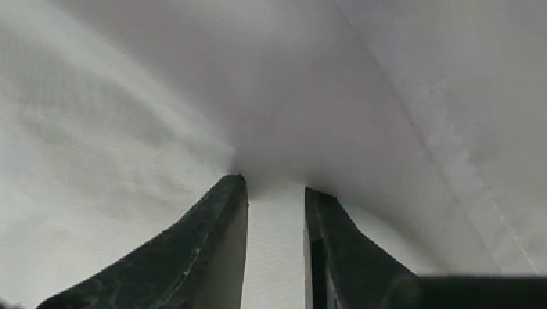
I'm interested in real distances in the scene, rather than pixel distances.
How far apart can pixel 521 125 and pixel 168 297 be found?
7.9cm

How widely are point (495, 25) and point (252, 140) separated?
2.17 inches

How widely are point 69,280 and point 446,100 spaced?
119 millimetres

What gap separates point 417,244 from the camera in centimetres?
14.2

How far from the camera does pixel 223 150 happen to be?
135 millimetres

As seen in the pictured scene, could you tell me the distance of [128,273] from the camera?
0.09 meters

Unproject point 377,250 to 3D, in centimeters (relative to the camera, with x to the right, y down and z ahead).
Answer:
(1.7, 1.6, 9.8)

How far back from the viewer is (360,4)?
0.355ft

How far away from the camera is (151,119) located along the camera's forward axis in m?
0.13

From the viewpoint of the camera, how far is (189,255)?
0.10 m

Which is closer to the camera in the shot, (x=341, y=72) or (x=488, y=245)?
(x=341, y=72)

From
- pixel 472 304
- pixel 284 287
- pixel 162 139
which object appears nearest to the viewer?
pixel 472 304

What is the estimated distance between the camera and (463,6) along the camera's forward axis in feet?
0.35

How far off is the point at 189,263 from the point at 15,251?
0.320 feet

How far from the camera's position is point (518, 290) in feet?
0.11

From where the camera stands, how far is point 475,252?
0.461ft

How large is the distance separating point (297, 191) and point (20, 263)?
8.8cm

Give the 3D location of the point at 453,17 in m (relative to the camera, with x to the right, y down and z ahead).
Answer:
(0.034, -0.026, 0.108)

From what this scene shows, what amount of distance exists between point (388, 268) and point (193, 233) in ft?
0.12

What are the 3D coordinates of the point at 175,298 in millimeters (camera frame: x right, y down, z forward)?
(-13, 19, 80)

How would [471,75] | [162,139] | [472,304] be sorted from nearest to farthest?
1. [472,304]
2. [471,75]
3. [162,139]

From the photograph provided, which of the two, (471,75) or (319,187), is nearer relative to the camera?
(471,75)

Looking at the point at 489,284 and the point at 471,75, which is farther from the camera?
the point at 471,75
